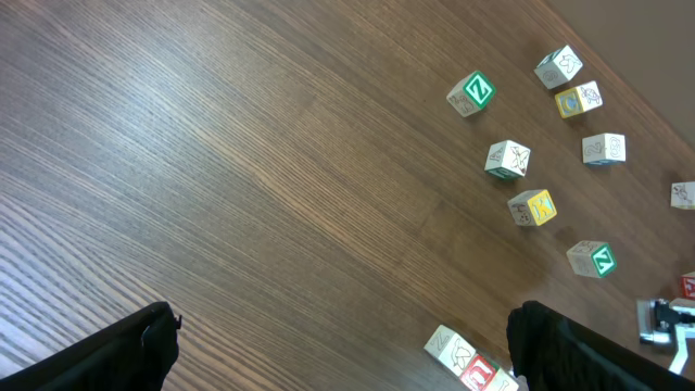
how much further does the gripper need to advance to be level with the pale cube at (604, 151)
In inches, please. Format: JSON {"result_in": 12.1}
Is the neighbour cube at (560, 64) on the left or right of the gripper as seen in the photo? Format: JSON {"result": "right"}
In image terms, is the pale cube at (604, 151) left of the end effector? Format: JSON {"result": false}
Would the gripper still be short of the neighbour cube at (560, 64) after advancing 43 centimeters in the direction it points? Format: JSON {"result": false}
